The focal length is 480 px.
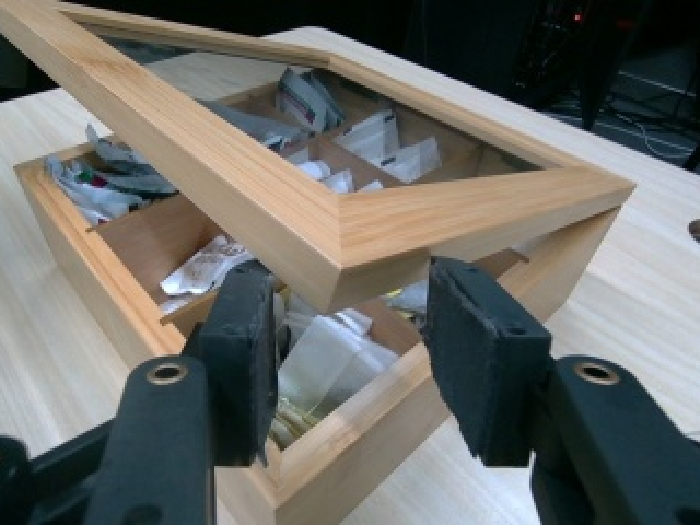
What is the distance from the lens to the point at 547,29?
1.815 meters

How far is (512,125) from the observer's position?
0.487 metres

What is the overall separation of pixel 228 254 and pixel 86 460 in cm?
17.4

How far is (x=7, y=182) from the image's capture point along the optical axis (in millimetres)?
348

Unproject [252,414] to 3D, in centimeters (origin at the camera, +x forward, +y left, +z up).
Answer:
(7.0, 1.5, -2.3)

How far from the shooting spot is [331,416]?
151mm

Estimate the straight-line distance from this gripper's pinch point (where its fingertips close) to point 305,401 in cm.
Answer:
9.1

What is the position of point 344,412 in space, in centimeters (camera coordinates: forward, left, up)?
(15.3, 0.2, -4.8)

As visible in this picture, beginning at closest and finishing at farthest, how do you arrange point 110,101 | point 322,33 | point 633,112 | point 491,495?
point 110,101 < point 491,495 < point 322,33 < point 633,112

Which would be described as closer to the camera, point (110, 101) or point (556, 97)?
point (110, 101)

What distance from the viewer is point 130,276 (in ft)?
0.617

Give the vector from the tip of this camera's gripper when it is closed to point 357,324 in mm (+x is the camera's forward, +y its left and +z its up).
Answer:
(84, -4, -19)

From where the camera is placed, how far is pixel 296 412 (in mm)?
162

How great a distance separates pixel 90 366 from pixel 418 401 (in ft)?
0.566

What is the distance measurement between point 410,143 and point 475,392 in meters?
0.261

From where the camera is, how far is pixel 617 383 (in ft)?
0.211

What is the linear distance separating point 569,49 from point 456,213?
85.12 inches

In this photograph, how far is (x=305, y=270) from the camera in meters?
0.083

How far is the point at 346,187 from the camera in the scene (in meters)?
0.272

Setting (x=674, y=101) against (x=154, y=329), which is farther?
(x=674, y=101)

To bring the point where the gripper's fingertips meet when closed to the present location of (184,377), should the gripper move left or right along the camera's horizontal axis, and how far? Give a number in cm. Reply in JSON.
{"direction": "left", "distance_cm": 2.1}

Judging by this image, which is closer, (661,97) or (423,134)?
(423,134)

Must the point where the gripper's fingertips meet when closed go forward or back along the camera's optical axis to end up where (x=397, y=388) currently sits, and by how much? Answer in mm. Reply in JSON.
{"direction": "forward", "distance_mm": 49}

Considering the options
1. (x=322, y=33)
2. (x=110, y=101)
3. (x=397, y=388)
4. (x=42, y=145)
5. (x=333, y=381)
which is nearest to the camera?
(x=110, y=101)

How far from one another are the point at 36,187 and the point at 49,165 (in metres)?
0.017

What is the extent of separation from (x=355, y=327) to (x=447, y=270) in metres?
0.112

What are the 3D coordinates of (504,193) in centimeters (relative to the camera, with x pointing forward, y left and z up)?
(17.1, -5.4, 2.4)
